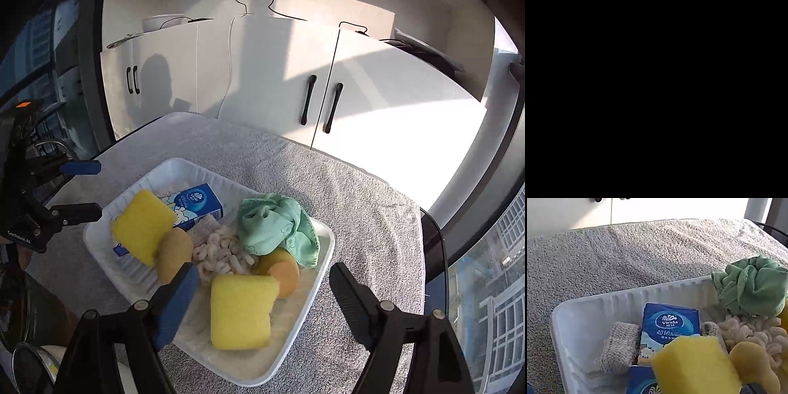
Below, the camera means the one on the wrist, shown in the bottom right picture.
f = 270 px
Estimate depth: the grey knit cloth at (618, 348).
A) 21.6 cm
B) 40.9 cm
A
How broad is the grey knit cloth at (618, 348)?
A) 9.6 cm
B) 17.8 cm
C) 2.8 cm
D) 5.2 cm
C
